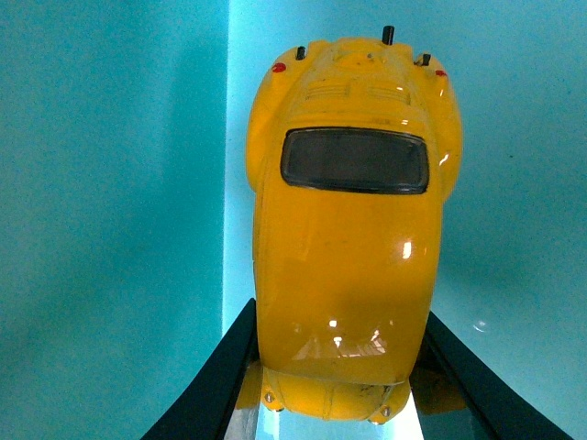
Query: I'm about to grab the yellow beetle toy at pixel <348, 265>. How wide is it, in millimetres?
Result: Somewhere near 36 mm.
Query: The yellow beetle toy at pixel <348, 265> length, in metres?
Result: Looks like 0.088 m.
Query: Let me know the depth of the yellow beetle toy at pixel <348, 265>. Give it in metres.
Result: Its depth is about 0.068 m.
